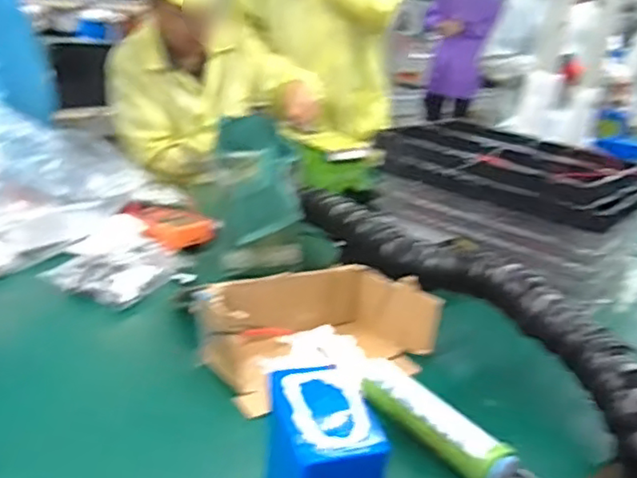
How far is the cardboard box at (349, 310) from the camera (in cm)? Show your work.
Edges: (198, 353), (441, 320)
Physical span ~ 35.3 cm
Apparent span = sqrt((441 - 198)**2 + (353 - 320)**2) = 245 px
Focal length ~ 620 px
Depth = focal length * physical span / apparent span = 620 * 35.3 / 245 = 89.3 cm
